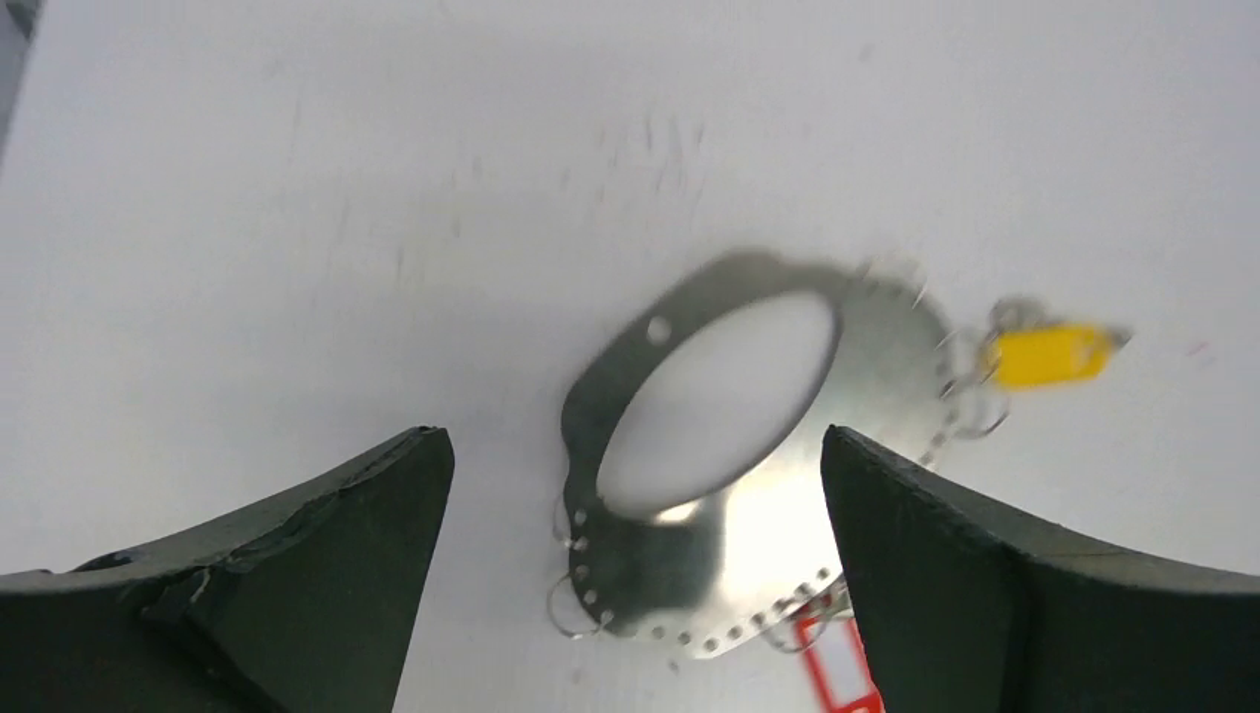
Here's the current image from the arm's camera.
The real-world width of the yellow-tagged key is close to 2.2 centimetres.
